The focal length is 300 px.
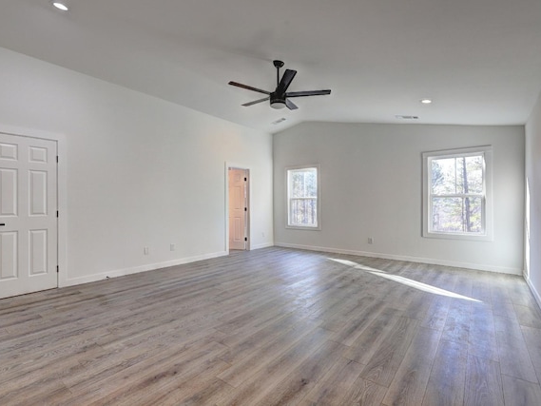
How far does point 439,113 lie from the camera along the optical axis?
481 centimetres

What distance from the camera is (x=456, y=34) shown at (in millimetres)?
2388

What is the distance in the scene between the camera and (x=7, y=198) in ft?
12.3

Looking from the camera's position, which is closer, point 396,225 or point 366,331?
point 366,331

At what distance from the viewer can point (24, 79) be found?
12.7 ft

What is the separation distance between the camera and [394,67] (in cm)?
321

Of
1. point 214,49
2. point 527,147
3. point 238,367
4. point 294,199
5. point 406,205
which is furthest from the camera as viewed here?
point 294,199

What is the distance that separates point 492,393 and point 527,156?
4147 millimetres

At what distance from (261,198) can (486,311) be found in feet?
17.4

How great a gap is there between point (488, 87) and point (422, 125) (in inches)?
99.2

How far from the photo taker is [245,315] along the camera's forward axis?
3151 mm

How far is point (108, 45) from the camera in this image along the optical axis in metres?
3.63

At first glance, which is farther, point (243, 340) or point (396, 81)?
point (396, 81)

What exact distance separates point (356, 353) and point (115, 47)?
4.30 metres

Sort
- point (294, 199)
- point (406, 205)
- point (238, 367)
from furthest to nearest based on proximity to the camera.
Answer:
point (294, 199) > point (406, 205) > point (238, 367)

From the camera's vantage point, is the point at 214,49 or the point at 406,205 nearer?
the point at 214,49

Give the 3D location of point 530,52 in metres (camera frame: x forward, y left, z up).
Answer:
(2.53, -2.21, 1.28)

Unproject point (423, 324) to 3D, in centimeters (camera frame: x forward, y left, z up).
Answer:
(292, -151, -120)

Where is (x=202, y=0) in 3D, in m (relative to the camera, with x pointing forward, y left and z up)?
(2.47, 0.57, 1.70)

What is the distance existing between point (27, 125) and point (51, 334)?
280 centimetres

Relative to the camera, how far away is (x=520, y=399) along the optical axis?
5.97 feet

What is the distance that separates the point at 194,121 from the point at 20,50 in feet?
9.17

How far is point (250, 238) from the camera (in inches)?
291
